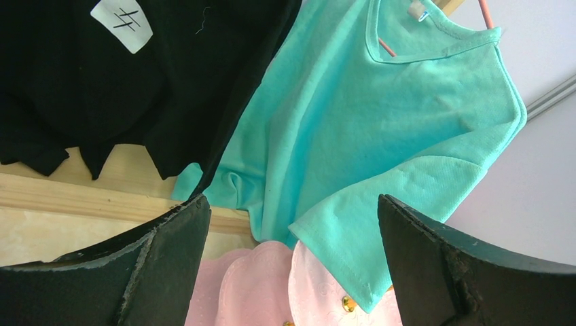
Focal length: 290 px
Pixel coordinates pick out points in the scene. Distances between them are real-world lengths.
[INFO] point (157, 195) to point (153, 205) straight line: 66 mm
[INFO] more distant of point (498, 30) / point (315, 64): Point (315, 64)
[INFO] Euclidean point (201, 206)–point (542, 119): 969 mm
